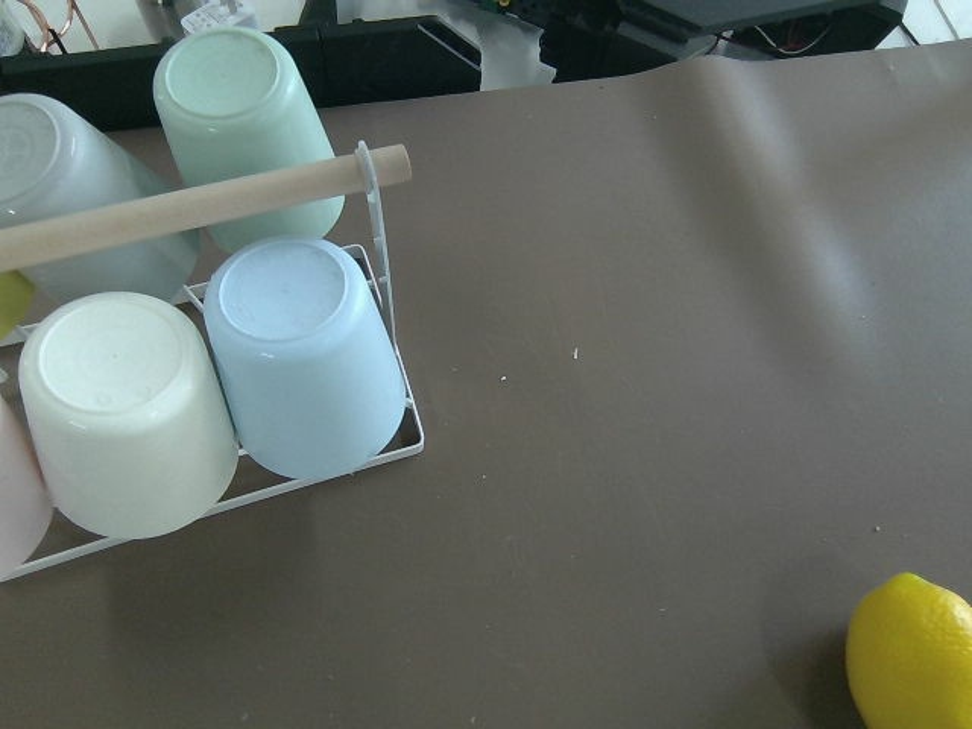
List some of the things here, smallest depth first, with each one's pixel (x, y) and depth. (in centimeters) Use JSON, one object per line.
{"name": "white cup", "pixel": [131, 427], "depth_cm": 22.9}
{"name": "light blue cup", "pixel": [309, 368], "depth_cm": 24.7}
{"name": "white wire cup rack", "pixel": [365, 170], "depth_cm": 25.4}
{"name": "white cup", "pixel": [53, 161], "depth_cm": 25.8}
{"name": "white cup", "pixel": [26, 509], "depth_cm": 26.8}
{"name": "white cup", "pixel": [231, 102], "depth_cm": 28.0}
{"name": "yellow lemon", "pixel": [908, 641], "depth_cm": 33.1}

